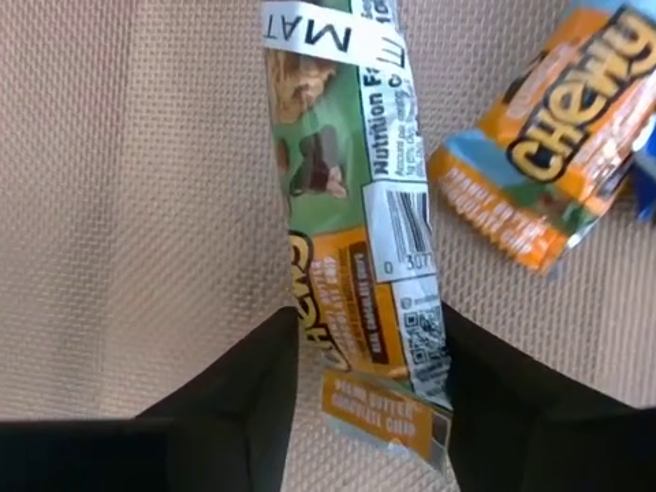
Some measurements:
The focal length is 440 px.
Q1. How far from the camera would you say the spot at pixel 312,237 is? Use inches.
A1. 3.3 inches

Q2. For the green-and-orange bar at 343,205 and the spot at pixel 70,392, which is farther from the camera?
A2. The spot at pixel 70,392

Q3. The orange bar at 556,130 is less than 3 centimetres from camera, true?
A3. No

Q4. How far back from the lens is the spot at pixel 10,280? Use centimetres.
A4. 12.1 centimetres

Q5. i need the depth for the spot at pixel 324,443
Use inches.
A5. 4.4 inches

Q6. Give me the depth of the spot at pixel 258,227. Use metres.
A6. 0.110 metres

